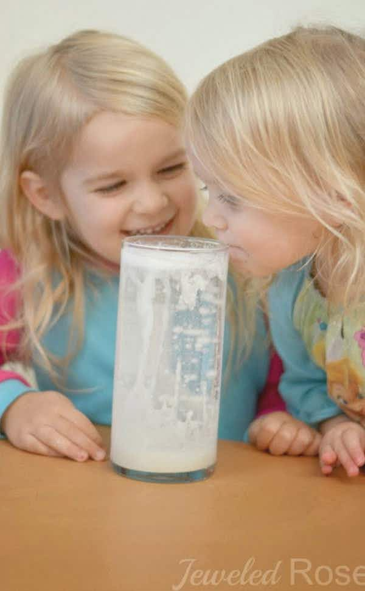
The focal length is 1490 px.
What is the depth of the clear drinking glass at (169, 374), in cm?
95.2
